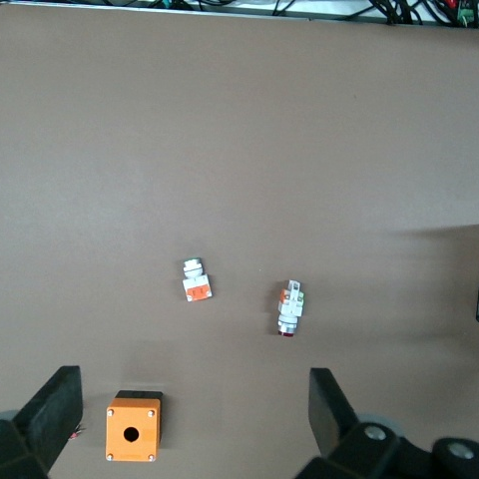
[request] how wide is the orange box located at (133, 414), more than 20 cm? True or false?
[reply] false
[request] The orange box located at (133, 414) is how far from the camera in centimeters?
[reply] 54.6
